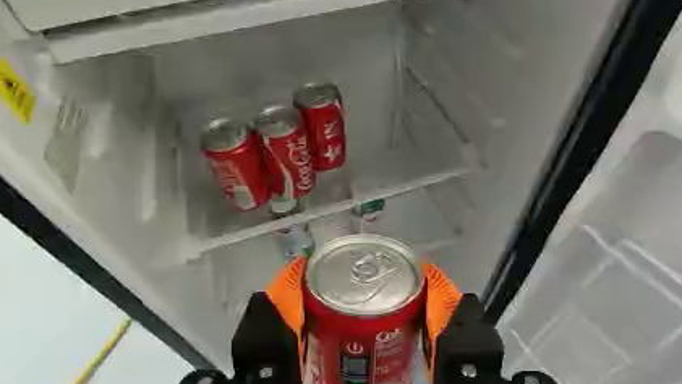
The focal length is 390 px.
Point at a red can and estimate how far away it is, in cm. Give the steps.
Position in the image: (319, 101)
Opposite edges: (313, 83), (338, 165)
Apparent span = √((338 − 313)² + (165 − 83)²) = 86 px
Physical span ≈ 10.4 cm
Depth = focal length × physical span / apparent span = 390 × 10.4 / 86 = 47.2 cm
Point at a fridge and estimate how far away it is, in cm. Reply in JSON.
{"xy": [579, 20], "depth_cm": 30.6}
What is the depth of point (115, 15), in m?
0.26
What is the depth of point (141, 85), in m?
0.46
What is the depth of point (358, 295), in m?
0.14
